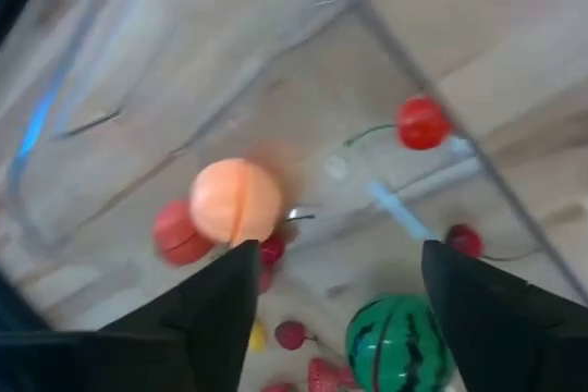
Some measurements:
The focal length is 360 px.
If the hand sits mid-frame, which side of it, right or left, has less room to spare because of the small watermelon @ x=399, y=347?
right
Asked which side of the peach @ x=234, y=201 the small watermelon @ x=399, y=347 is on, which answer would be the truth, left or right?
right
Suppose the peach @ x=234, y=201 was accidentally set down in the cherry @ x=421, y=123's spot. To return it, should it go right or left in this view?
left
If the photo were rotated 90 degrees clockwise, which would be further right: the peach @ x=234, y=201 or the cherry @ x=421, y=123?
the cherry
